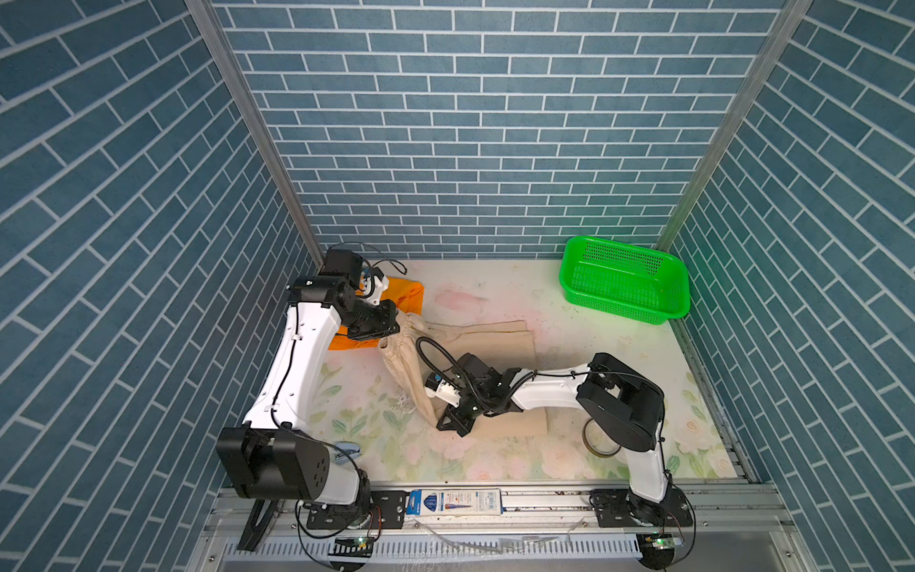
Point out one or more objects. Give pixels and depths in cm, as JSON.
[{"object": "green plastic basket", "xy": [635, 283], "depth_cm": 118.0}, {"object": "black folded tool", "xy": [253, 534], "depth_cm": 70.4}, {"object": "white blue paper box", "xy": [420, 502], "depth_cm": 75.3}]
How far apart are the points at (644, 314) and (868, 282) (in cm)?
47.9
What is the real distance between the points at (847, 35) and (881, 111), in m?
0.182
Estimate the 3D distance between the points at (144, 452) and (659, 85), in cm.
129.5
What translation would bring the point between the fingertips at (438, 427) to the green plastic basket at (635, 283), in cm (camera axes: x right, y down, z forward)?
62.8, -35.9, 32.4
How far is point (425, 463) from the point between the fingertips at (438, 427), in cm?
8.3
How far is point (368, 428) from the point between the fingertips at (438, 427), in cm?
17.6
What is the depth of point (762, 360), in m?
0.811
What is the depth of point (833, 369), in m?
0.650
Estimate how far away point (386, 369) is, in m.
0.760
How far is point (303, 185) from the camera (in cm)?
106.1
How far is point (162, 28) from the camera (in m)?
0.642
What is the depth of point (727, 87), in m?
0.849
